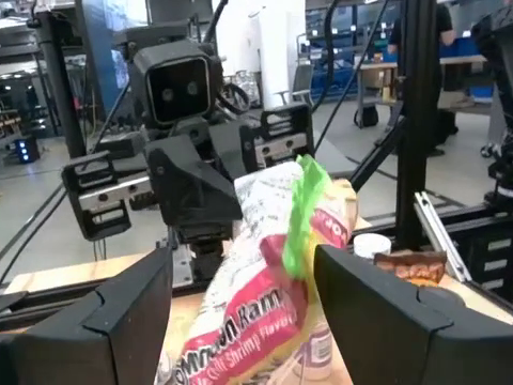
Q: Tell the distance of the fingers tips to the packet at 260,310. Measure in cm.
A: The packet at 260,310 is 1.7 centimetres away.
